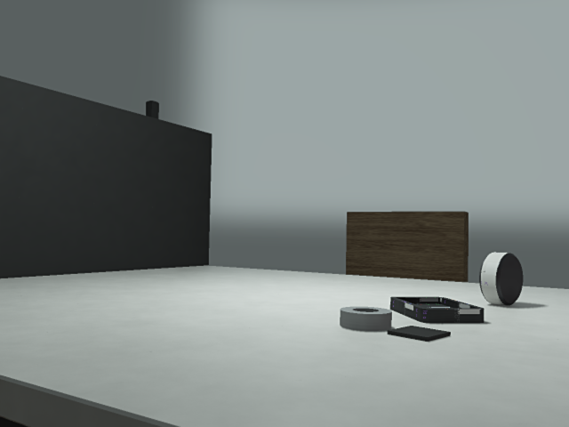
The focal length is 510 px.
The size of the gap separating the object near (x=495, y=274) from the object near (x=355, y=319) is 271 mm.
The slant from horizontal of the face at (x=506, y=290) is 89°.
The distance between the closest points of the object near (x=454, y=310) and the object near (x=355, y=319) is 52 mm.
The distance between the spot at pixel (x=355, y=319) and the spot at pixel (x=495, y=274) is 333 mm.
